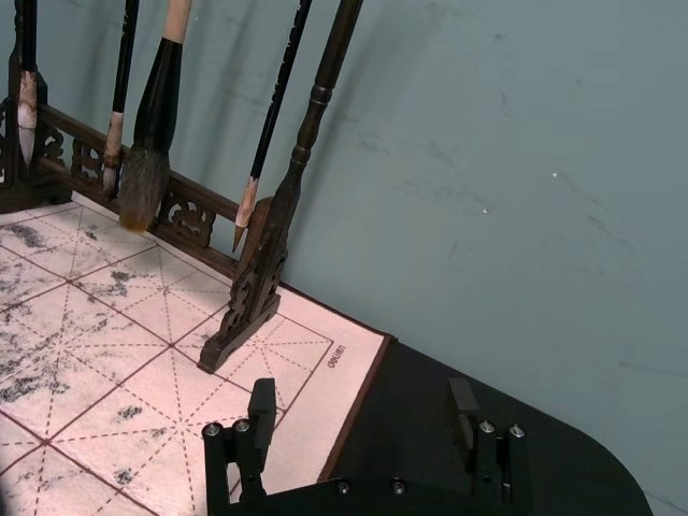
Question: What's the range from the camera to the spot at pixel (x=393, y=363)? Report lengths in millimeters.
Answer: Maybe 378 millimeters.

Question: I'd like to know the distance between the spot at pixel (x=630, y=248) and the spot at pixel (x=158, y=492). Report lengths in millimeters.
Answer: Straight line: 381 millimeters.

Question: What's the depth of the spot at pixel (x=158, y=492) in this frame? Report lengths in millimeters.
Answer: 224 millimeters or so.

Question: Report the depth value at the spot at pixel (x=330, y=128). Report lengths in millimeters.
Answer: I'd say 386 millimeters.

